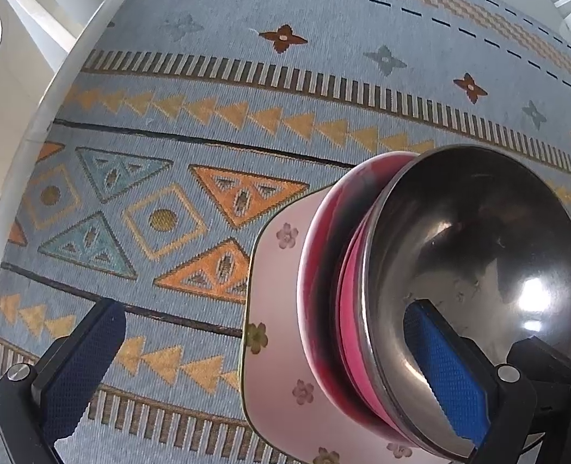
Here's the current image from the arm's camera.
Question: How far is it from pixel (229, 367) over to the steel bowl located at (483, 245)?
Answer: roughly 16.3 centimetres

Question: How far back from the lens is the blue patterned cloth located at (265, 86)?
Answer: roughly 25.6 centimetres

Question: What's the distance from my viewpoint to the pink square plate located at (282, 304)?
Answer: roughly 16.5 centimetres

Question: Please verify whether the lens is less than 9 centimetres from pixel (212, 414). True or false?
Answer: false

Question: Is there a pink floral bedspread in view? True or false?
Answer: false

